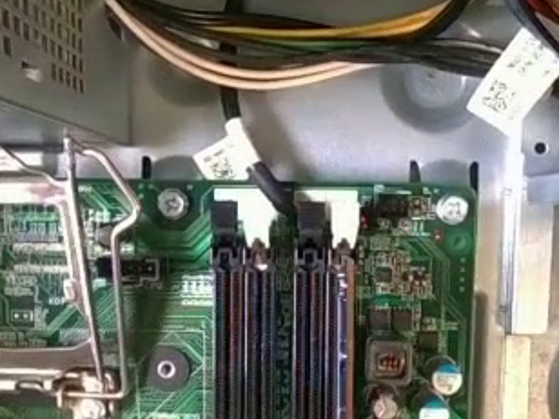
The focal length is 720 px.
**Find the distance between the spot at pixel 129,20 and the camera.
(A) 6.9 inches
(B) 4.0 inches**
(A)

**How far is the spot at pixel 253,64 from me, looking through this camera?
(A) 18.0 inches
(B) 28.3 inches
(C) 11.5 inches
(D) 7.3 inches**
(D)

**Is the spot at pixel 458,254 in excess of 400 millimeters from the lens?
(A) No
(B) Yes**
(A)

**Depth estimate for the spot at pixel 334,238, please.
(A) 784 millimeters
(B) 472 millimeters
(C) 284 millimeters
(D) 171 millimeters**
(D)

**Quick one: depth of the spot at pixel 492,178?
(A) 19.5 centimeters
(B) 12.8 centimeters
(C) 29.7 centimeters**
(A)

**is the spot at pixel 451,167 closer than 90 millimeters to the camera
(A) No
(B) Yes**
(A)

